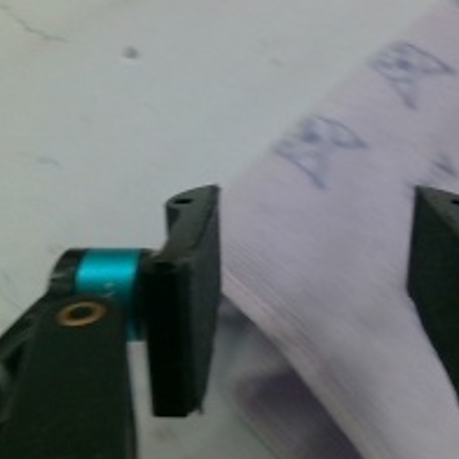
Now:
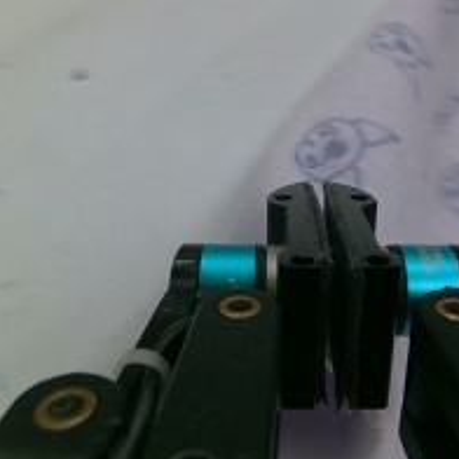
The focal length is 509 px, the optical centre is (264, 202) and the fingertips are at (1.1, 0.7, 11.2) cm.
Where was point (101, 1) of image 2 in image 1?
out of view
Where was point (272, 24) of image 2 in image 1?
[322, 14]
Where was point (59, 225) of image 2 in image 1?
[105, 197]
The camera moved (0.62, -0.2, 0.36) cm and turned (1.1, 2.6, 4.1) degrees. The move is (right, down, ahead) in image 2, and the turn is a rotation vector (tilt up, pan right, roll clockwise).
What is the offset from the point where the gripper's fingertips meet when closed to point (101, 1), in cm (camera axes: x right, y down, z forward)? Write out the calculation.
Match in image 1: out of view, so can't triangulate
Depth by eye ≈ 22.4 cm
Right of the camera = (x - centre x) × depth / focal length = (101 - 264) × 22.4 / 509 = -7.2 cm
Down from the camera = (y - centre y) × depth / focal length = (1 - 202) × 22.4 / 509 = -8.8 cm
From the fingertips = (right, down, depth) - fingertips = (-7.2, -8.8, 22.4) - (1.1, 0.7, 11.2) = (-8.3, -9.5, 11.2) cm
Would closing now pinch that exact spot? no
